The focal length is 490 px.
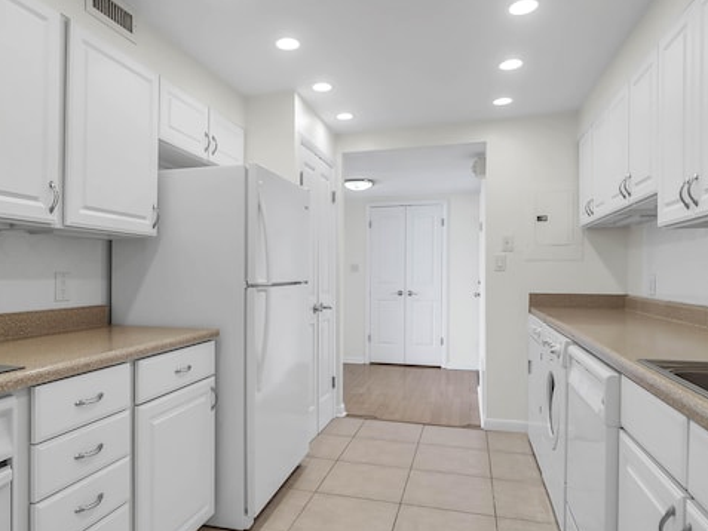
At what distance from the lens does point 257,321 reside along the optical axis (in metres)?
2.28

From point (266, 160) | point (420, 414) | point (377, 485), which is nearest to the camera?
point (377, 485)

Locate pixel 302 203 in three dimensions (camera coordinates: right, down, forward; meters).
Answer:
(-0.31, -0.36, 2.85)

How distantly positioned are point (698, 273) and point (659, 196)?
2.09 feet

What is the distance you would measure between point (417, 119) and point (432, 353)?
3559mm

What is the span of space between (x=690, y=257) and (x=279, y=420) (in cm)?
224

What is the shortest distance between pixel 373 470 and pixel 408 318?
3741 mm

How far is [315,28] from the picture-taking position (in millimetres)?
2491

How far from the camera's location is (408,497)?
2.67 meters

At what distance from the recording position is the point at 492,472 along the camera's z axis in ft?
10.1

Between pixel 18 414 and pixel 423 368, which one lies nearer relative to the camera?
pixel 18 414

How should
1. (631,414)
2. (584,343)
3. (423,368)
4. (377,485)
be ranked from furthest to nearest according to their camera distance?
(423,368) > (377,485) > (584,343) > (631,414)

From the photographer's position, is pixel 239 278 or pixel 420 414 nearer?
pixel 239 278

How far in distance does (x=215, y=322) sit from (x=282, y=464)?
0.89 metres

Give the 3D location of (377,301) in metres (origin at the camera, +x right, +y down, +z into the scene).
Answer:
(0.31, 0.49, 6.74)

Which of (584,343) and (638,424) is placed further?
(584,343)

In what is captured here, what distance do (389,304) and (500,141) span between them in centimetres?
318

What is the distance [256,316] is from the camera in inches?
89.1

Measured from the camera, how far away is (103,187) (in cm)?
192

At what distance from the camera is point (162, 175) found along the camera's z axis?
2334 millimetres

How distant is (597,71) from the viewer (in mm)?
3137

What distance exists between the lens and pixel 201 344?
6.92ft

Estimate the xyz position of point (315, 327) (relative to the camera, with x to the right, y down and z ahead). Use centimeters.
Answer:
(-29, 45, 360)
